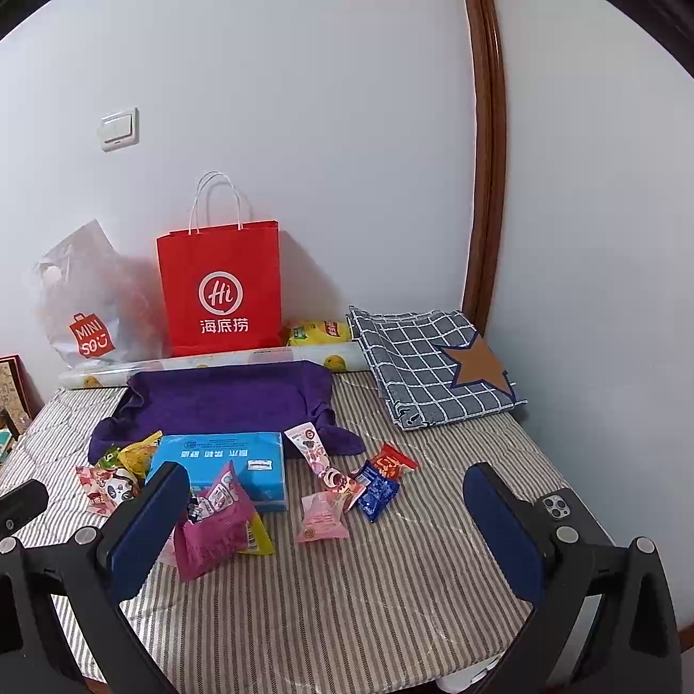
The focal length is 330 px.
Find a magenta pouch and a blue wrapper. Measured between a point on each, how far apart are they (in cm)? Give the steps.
Magenta pouch: pixel (212, 533), depth: about 25.8 cm
Blue wrapper: pixel (381, 490), depth: about 34.8 cm
Gap in the image plane: about 16.4 cm
Depth gap = 34.8 - 25.8 = 9.0 cm
Straight-line distance = sqrt(gap in the image plane^2 + depth gap^2) = sqrt(16.4^2 + 9.0^2) = 18.7 cm
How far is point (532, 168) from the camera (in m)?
0.47
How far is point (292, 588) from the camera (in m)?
0.26
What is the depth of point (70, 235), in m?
0.41
